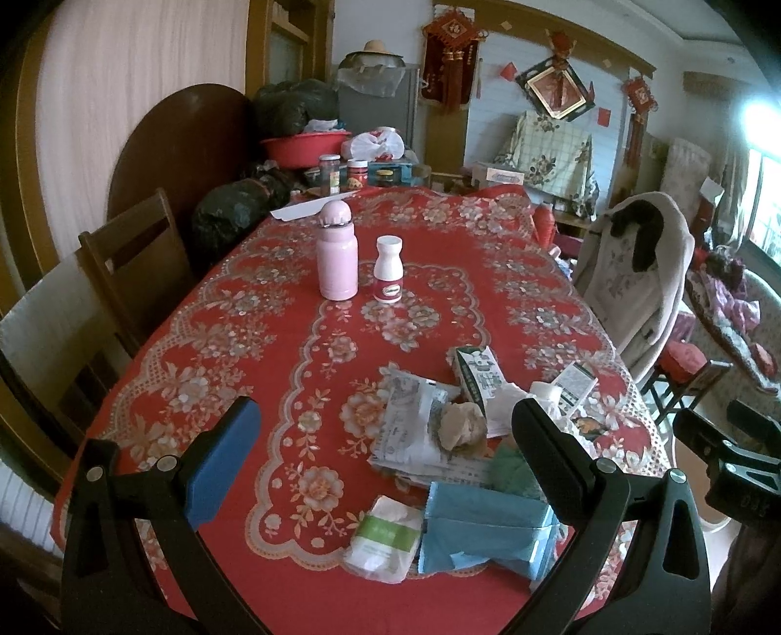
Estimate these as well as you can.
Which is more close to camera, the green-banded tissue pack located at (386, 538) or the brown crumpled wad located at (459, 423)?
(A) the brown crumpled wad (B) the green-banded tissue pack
B
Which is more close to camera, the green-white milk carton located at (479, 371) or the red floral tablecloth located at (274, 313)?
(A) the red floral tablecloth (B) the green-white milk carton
B
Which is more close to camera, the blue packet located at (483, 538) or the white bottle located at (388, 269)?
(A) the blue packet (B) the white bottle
A
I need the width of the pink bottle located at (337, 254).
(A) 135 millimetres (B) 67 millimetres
B
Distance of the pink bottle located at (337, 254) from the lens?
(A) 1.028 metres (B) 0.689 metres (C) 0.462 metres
C
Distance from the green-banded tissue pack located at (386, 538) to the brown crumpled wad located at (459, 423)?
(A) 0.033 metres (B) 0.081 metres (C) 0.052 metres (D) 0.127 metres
D
